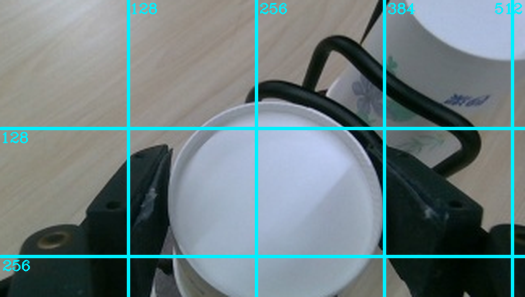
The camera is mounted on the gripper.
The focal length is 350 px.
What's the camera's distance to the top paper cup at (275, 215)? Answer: 83 mm
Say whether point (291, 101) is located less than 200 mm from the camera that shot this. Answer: yes
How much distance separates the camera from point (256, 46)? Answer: 291 mm
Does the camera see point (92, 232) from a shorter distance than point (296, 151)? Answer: yes
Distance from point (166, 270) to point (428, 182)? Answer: 160 mm
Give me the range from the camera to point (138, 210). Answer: 72 mm
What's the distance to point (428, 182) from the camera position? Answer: 80 mm
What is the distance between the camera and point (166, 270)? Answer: 196 mm
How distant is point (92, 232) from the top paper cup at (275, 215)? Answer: 40 mm
